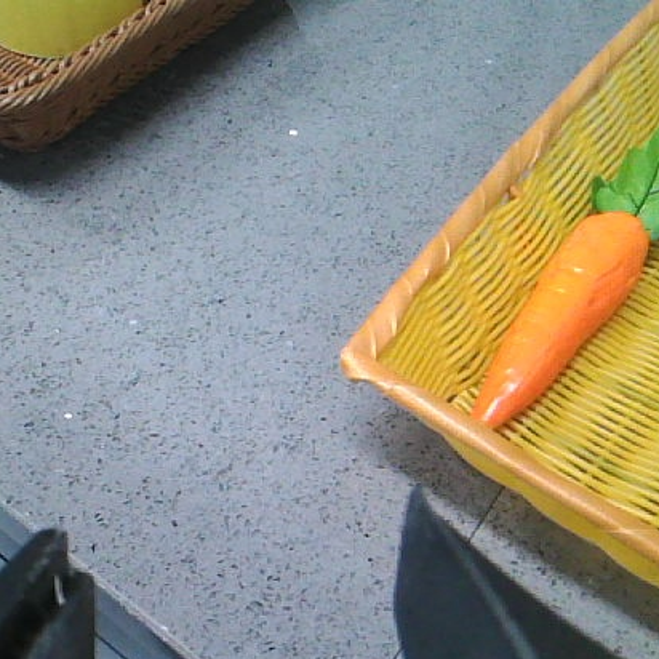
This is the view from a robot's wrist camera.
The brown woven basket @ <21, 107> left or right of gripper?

left

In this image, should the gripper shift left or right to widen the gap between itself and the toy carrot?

left

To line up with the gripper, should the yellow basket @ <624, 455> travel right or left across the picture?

left

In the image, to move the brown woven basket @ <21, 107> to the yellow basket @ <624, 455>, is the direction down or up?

down

